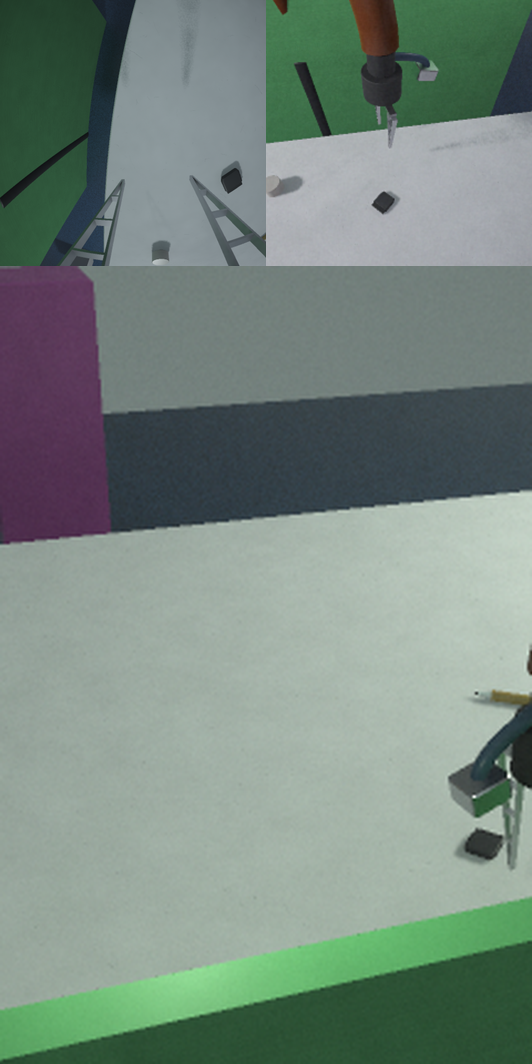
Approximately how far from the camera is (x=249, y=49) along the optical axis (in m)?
0.14

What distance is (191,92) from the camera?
17.3 centimetres

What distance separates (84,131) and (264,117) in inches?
34.87

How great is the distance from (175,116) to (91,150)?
0.88 m

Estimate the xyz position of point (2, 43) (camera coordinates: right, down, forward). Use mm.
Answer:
(-309, -203, 208)

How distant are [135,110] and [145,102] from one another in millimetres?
17

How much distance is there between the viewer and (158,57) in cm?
16.7

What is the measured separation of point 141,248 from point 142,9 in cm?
43.6

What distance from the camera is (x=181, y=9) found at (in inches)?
5.66

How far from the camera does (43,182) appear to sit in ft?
1.65

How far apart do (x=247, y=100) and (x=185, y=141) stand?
112 millimetres

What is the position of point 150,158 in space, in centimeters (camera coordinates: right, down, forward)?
(2.4, 3.6, 20.3)

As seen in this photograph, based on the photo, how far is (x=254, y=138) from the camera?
0.18 m

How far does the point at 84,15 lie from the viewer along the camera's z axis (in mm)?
504

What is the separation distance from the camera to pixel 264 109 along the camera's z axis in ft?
0.53

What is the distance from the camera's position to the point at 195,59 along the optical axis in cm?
16.1

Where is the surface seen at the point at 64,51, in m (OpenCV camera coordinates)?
(-0.271, -0.312, 0.477)

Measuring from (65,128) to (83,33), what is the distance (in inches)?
17.77
